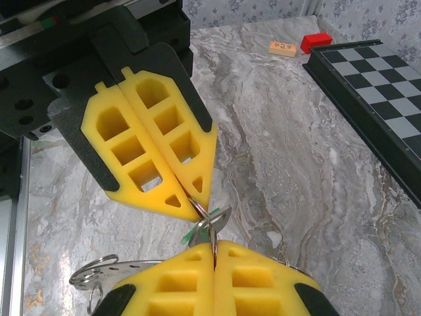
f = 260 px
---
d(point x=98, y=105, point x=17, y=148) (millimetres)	375
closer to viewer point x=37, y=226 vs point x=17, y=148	point x=37, y=226
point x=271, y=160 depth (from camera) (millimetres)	402
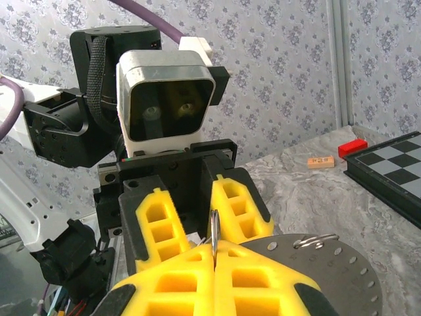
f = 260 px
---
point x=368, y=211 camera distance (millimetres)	463
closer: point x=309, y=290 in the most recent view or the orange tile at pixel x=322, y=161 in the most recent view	point x=309, y=290 in the most recent view
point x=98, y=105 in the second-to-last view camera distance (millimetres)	94
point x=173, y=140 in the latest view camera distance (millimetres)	165
